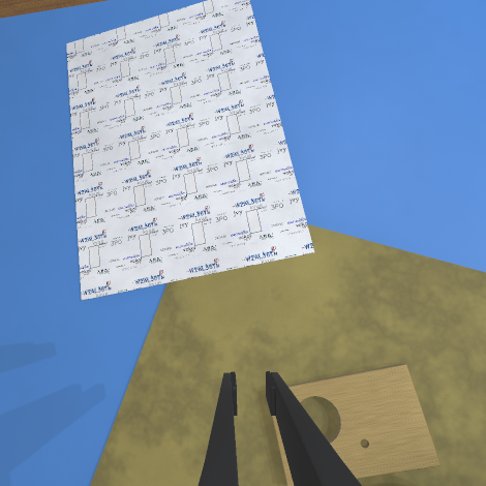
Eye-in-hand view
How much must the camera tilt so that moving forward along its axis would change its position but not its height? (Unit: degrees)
73
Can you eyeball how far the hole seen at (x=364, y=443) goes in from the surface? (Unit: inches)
0.2
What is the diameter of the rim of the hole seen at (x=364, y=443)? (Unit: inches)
0.2
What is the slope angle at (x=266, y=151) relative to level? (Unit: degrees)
0
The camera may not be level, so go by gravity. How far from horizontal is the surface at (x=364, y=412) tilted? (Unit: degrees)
0
